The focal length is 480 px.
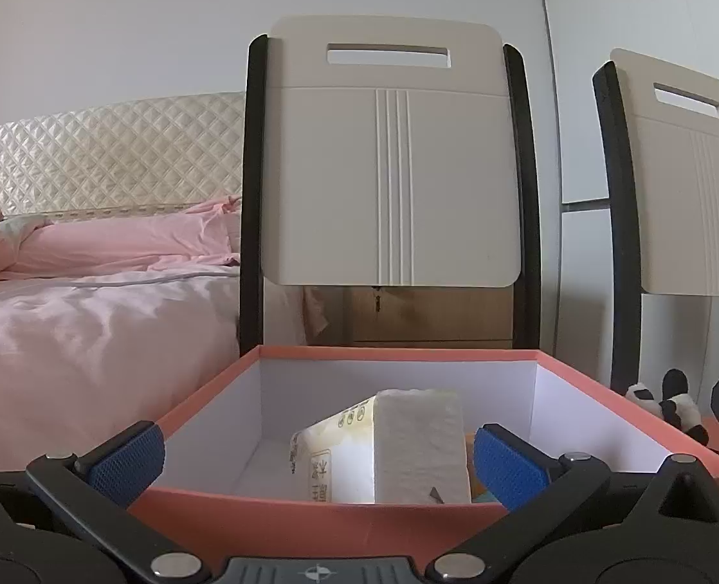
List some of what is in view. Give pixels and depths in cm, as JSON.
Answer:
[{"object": "small panda plush", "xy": [670, 404], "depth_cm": 38.4}, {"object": "white tissue pack", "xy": [400, 446], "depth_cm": 22.2}, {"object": "open salmon-pink box", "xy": [323, 523], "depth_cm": 15.8}]

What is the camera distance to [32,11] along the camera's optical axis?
4.159ft

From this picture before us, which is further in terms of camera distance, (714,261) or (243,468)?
(714,261)

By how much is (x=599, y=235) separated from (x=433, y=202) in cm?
89.1

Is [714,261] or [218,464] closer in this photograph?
[218,464]

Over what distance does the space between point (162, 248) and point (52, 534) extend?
0.949 m

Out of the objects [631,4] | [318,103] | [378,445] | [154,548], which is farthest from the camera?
[631,4]

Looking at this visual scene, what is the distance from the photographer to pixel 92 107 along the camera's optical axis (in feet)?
4.072

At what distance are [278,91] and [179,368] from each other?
35.1 cm

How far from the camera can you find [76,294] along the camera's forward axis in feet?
1.373

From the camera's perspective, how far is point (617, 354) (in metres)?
0.534

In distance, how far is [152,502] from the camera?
0.157m

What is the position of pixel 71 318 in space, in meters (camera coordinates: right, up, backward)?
(-0.206, -0.017, -0.303)

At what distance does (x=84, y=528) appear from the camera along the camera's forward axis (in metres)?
0.063

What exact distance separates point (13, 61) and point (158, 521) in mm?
1880

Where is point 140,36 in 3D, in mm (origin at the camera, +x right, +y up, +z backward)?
(-697, 854, -1308)

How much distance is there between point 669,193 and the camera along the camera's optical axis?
0.530 metres

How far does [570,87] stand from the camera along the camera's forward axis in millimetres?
1294
